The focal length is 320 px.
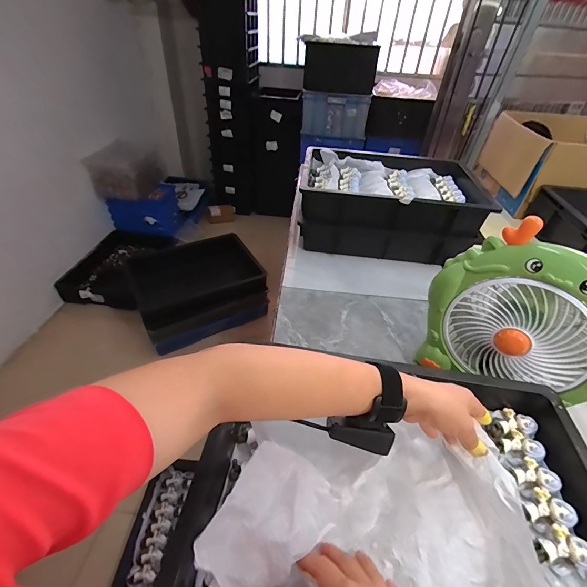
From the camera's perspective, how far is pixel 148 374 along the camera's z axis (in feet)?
0.84

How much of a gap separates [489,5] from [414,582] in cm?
207.0

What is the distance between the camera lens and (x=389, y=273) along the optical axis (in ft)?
2.54

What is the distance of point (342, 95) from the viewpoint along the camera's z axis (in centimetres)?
206.9

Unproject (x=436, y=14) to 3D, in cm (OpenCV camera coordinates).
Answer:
(90.8, -177.3, 200.7)

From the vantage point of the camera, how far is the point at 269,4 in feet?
7.13

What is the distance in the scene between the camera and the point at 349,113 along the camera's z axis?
7.054ft

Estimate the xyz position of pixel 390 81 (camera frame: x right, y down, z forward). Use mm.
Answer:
(677, -1489, 2216)

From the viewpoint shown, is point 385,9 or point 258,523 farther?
point 385,9

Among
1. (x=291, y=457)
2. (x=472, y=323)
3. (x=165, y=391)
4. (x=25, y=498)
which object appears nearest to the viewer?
(x=25, y=498)

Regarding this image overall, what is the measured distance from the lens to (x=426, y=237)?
2.440 ft

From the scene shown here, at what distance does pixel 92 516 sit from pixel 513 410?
1.669 feet

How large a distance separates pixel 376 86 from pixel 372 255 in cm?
184.8

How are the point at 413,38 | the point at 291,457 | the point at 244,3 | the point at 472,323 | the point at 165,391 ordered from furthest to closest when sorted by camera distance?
1. the point at 413,38
2. the point at 244,3
3. the point at 472,323
4. the point at 291,457
5. the point at 165,391

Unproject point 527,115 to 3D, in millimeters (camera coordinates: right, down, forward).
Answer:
(810, -615, 1095)

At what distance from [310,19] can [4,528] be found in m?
2.85

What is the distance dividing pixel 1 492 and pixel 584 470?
1.802 ft

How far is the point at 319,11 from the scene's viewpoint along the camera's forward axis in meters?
2.10

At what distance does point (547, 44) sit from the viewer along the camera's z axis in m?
1.68

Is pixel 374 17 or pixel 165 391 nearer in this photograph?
pixel 165 391

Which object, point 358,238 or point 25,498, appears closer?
point 25,498

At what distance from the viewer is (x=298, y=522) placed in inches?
11.30

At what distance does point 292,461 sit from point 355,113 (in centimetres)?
230.6
